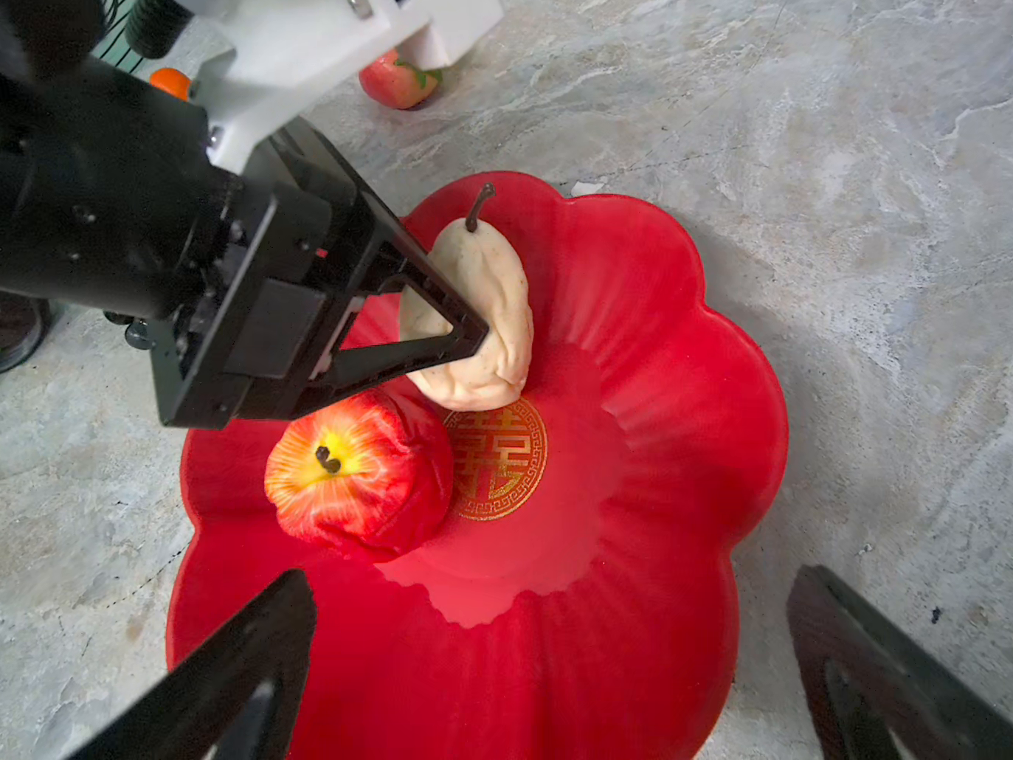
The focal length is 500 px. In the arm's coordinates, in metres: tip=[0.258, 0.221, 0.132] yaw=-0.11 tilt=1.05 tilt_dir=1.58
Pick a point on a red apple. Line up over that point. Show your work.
Red apple: at (360, 463)
Going straight down, the gripper lands at: (605, 625)
Gap right in the image ≈ -0.086 m
Gap up in the image ≈ 0.048 m
Image right, in the arm's axes = (cos(yaw), sin(yaw)) = (cos(-0.11), sin(-0.11)) = (0.994, -0.110)
Image up, in the arm's axes = (-sin(yaw), cos(yaw)) = (0.110, 0.994)
Move = gap right · image right + gap up · image up = -0.086 · (0.994, -0.110) + 0.048 · (0.110, 0.994) = (-0.080, 0.057) m
New position = tip + move = (0.258, 0.221) + (-0.080, 0.057) = (0.178, 0.278) m
Length of the move = √((-0.080)² + 0.057²) = 0.098 m
Lined up before the move (within 0.02 m)? 0.098 ≥ 0.02, so no
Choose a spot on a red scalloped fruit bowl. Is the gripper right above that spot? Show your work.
Red scalloped fruit bowl: at (547, 635)
Going straight down, the gripper lands at: (605, 625)
Gap right in the image ≈ -0.024 m
Gap up in the image ≈ -0.003 m
Image right, in the arm's axes = (cos(yaw), sin(yaw)) = (cos(-0.11), sin(-0.11)) = (0.994, -0.110)
Image up, in the arm's axes = (-sin(yaw), cos(yaw)) = (0.110, 0.994)
Move = gap right · image right + gap up · image up = -0.024 · (0.994, -0.110) + (-0.003) · (0.110, 0.994) = (-0.024, 0.000) m
New position = tip + move = (0.258, 0.221) + (-0.024, 0.000) = (0.234, 0.221) m
Length of the move = √((-0.024)² + 0.000²) = 0.024 m
Lined up (within 0.02 m)? 0.024 ≥ 0.02, so no
